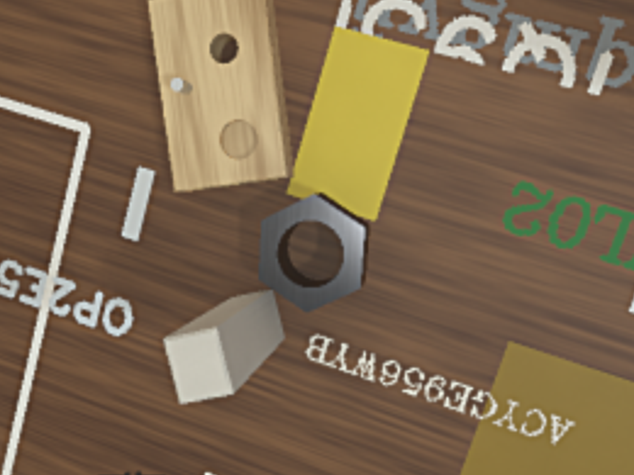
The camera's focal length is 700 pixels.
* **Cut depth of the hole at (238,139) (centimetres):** 0.3
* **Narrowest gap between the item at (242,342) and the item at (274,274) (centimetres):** 0.4
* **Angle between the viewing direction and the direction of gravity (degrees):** 11
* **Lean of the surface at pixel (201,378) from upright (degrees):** 90
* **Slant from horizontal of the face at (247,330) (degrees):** 90
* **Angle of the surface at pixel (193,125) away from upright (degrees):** 90
